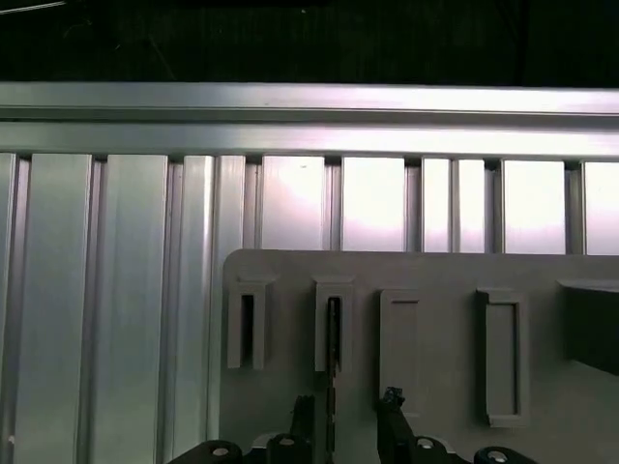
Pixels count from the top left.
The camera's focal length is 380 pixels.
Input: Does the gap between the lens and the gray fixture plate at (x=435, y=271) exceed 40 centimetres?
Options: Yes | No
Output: No
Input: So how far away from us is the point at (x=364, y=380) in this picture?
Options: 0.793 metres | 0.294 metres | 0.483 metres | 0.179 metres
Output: 0.179 metres
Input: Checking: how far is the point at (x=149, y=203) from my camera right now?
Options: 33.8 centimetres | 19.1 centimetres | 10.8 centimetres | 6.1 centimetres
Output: 19.1 centimetres
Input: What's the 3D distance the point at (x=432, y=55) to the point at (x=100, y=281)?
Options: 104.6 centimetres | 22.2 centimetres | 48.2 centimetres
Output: 104.6 centimetres
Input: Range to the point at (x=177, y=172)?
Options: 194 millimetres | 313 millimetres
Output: 194 millimetres
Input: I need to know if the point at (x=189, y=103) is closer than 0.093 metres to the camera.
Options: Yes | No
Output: No
